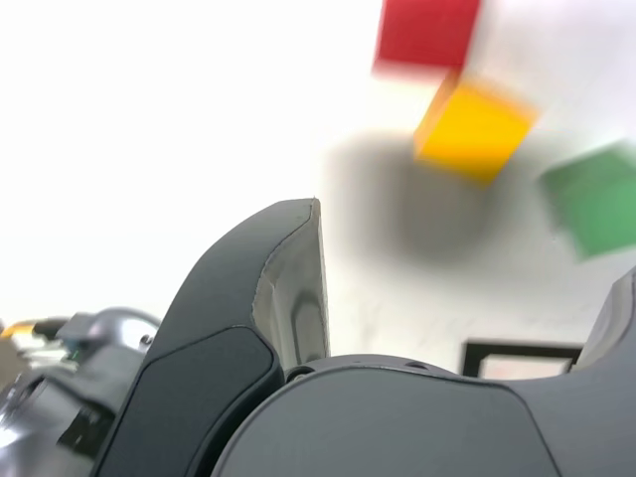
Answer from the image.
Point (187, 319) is 18.2 cm above the work surface.
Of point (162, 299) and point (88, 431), point (162, 299) is lower.
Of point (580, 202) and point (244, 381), point (244, 381) is higher.
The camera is 23.4 cm above the work surface.
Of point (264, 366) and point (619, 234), point (619, 234) is lower.
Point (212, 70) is 0.0 cm above the work surface.
